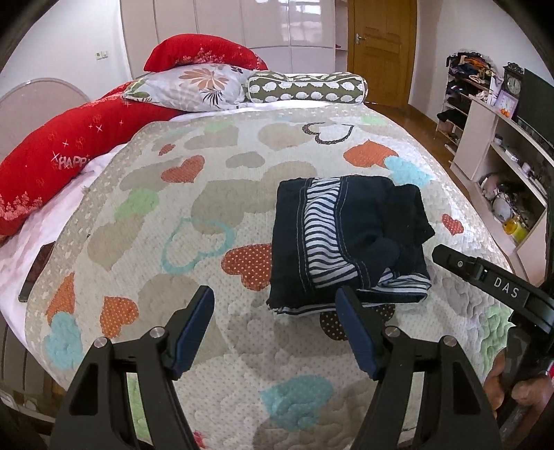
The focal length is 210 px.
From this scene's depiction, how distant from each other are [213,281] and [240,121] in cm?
43.9

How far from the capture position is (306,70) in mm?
1596

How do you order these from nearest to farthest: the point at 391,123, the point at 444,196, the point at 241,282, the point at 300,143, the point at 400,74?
the point at 241,282 → the point at 444,196 → the point at 300,143 → the point at 391,123 → the point at 400,74

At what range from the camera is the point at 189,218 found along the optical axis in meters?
0.280

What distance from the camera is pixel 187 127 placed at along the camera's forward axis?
505 millimetres

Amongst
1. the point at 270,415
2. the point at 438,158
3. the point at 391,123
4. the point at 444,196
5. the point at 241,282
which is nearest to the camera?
the point at 270,415

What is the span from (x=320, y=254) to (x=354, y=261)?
2.7 centimetres

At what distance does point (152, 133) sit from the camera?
51.8 cm

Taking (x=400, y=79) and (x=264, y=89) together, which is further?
(x=400, y=79)

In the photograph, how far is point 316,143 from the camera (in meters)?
0.391

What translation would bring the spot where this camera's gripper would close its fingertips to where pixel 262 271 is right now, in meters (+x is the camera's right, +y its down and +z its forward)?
(-0.012, 0.006, 0.089)

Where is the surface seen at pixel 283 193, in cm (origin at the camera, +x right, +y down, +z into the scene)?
(1.0, -4.3, 23.4)

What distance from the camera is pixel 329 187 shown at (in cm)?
20.2

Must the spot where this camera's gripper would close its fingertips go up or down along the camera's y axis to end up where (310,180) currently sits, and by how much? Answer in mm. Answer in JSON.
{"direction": "up", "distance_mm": 92}

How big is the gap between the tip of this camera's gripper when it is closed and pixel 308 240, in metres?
0.053

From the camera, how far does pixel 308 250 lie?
0.163 m

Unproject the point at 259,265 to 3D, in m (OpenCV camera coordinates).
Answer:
(-0.017, 0.035, 0.225)

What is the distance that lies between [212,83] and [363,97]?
1.712ft

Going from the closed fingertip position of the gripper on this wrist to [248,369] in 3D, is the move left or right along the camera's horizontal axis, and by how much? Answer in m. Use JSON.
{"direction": "left", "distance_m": 0.023}

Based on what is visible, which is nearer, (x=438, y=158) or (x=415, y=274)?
(x=415, y=274)

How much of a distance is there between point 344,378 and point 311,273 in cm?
9.9

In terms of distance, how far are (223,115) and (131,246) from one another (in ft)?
1.559

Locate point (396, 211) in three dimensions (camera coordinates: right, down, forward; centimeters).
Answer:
(12.3, -2.1, 18.9)

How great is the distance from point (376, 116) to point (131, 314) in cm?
70.8

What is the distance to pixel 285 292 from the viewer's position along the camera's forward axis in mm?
159

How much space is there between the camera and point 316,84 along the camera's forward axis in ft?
1.857

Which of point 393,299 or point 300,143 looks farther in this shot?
point 300,143
